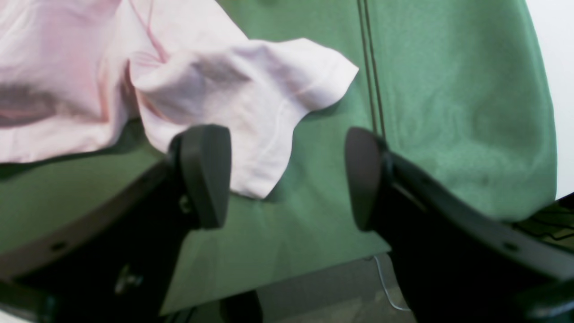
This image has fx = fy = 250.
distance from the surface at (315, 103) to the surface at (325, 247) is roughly 13 cm
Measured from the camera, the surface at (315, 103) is 22 cm away.
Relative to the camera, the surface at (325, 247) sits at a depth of 22 cm.
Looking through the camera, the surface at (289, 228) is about 22 cm away.
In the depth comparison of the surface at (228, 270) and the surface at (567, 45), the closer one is the surface at (228, 270).
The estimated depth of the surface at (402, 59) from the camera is 23 cm.
